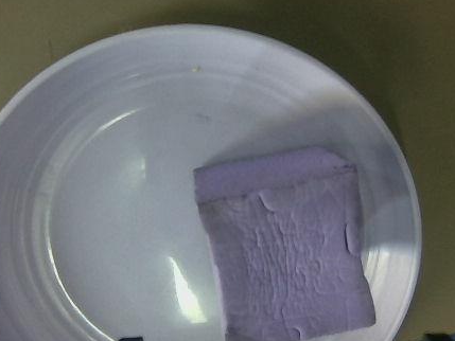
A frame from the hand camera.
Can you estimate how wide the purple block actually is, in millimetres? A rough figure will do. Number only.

54

